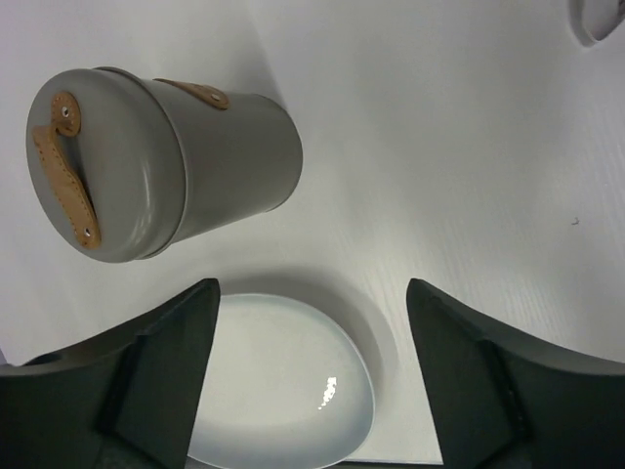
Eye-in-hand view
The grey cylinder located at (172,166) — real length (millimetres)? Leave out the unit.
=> 180
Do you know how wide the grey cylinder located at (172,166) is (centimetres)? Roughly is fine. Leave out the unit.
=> 10
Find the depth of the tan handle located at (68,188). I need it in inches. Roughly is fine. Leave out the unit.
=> 8
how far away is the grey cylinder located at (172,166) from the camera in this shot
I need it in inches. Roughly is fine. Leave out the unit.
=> 8
